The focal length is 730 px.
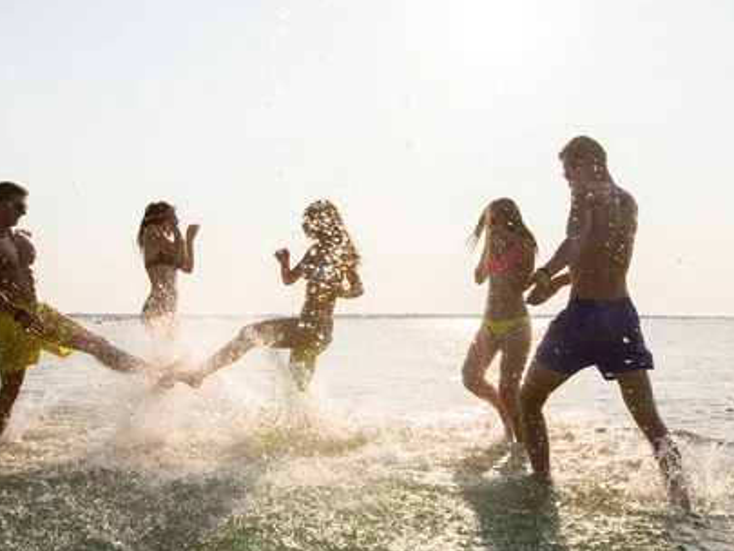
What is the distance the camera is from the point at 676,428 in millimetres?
8943

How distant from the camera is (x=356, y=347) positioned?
1539 inches

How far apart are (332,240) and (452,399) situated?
554 cm

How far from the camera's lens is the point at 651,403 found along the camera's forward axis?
4.69 metres

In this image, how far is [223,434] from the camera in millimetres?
7535

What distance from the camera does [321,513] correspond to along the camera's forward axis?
173 inches

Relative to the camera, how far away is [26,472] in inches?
221

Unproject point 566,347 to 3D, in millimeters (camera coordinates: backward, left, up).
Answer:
(-4791, -1315, -473)

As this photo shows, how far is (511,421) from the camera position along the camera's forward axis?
7.18 metres

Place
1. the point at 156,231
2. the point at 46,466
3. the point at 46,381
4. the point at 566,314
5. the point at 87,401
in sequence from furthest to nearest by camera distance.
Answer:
the point at 46,381 → the point at 87,401 → the point at 156,231 → the point at 46,466 → the point at 566,314

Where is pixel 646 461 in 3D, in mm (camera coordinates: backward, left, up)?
(-6277, -2414, -1606)

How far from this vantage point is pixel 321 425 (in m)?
7.73

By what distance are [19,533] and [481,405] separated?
7.85 meters

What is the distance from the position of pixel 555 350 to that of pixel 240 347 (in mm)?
3453

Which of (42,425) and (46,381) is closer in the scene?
(42,425)

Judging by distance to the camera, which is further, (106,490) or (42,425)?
(42,425)

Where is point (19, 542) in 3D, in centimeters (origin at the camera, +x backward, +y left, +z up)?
(-382, 182, -140)

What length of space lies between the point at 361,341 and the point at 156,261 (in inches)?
1609

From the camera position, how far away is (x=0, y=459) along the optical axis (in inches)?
242

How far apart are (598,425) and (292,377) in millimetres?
3837

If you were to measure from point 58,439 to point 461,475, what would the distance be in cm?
422

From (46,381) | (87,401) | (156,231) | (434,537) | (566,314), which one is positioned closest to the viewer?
(434,537)

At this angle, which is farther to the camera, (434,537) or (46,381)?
(46,381)
